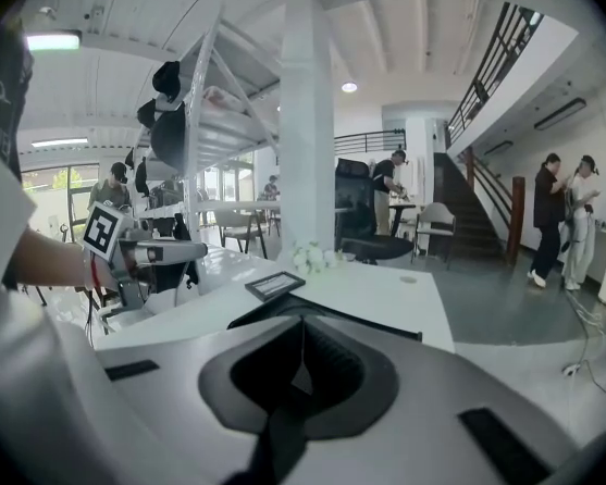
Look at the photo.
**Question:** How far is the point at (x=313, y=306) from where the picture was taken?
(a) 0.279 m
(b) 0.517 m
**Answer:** (a)

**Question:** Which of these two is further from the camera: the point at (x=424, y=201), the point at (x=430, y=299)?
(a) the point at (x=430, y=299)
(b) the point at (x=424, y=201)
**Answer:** (b)

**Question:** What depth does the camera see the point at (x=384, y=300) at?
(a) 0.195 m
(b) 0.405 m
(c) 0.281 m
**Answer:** (b)

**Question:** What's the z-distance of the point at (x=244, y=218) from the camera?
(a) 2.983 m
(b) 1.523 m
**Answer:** (b)

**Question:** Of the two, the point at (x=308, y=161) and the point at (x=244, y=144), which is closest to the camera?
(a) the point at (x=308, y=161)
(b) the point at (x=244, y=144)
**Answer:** (a)

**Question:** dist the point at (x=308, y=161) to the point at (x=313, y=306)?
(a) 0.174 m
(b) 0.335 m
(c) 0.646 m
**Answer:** (c)

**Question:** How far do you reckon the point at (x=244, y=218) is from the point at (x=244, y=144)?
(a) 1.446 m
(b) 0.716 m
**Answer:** (b)

